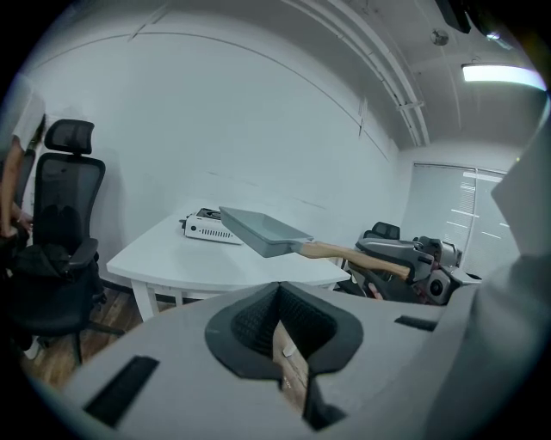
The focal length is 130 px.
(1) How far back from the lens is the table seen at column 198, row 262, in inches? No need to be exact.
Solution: 15 in
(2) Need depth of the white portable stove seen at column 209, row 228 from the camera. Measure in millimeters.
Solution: 523 mm
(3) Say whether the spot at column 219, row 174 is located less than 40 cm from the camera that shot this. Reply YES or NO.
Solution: NO
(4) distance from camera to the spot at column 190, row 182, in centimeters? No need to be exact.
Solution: 72 cm
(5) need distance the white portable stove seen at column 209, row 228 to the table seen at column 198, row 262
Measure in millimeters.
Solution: 181 mm
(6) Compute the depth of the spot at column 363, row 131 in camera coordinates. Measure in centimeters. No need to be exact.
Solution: 122 cm
